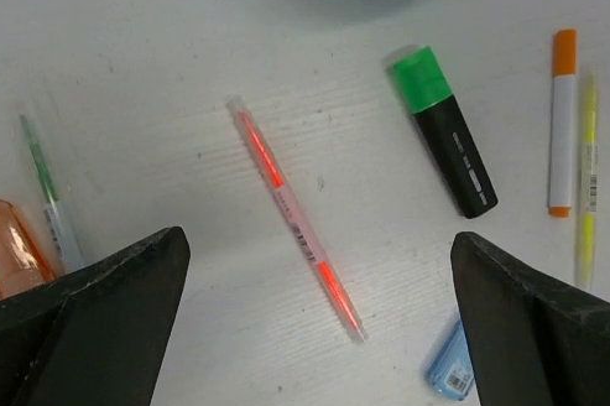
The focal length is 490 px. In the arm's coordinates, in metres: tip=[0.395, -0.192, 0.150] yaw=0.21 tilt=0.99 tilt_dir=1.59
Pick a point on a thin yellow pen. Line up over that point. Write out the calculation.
Thin yellow pen: pixel (589, 104)
Where the gripper would land: (263, 233)
Error right in the picture ≈ 0.214 m
Error up in the picture ≈ 0.085 m
Picture right, in the arm's axes = (cos(yaw), sin(yaw)) = (cos(0.21), sin(0.21)) = (0.978, 0.208)
Picture up, in the arm's axes = (-sin(yaw), cos(yaw)) = (-0.208, 0.978)
Move = error right × picture right + error up × picture up = 0.214 × (0.978, 0.208) + 0.085 × (-0.208, 0.978) = (0.192, 0.128) m
New position = tip + move = (0.395, -0.192) + (0.192, 0.128) = (0.587, -0.064) m
Distance to move = √(0.192² + 0.128²) = 0.231 m
Lined up before the move (within 0.02 m)? 0.231 ≥ 0.02, so no
